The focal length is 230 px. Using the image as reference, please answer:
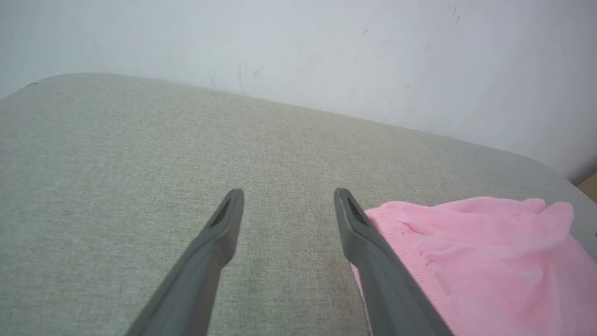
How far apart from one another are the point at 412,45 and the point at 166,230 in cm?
55.7

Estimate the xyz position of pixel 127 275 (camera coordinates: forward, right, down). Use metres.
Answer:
(0.142, -0.107, 0.071)

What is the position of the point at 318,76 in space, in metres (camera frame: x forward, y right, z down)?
(0.521, 0.049, -0.196)

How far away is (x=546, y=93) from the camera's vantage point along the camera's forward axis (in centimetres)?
58.7

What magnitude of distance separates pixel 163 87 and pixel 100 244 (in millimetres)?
260

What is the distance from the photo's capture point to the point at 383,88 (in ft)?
1.810

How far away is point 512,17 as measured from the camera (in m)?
0.455

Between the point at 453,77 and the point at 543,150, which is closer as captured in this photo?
the point at 453,77

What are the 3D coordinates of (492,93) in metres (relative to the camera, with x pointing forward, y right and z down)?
(0.579, 0.508, -0.182)

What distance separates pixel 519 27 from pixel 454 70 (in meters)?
0.151

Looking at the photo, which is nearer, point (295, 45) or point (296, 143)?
point (296, 143)

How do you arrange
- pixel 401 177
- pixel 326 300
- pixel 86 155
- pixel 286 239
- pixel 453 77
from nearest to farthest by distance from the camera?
1. pixel 326 300
2. pixel 286 239
3. pixel 86 155
4. pixel 401 177
5. pixel 453 77

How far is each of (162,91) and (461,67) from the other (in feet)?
2.053

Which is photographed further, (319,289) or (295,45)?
(295,45)

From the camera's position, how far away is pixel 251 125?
29.9cm

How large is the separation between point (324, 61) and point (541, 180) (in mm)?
484

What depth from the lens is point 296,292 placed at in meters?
0.157

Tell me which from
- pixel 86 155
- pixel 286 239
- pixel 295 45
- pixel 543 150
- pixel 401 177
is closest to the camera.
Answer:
pixel 286 239

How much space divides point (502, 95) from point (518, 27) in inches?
6.95

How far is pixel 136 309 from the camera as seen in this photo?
131 millimetres

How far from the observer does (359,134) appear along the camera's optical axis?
354 mm

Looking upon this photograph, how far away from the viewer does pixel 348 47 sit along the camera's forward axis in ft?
1.581

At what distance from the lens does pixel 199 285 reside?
6.1 centimetres
